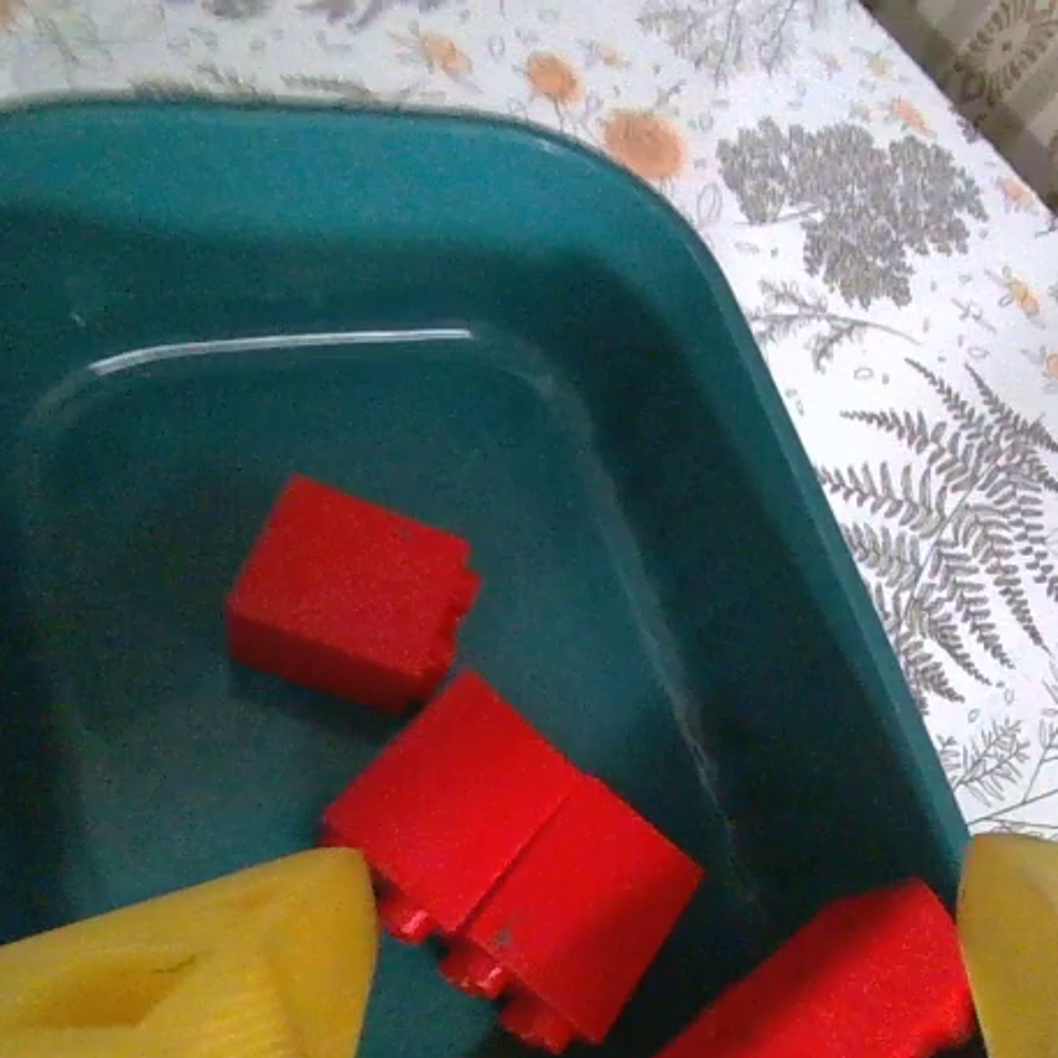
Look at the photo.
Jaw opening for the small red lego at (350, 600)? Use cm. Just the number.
4.3
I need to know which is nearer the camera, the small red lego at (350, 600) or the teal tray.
small red lego
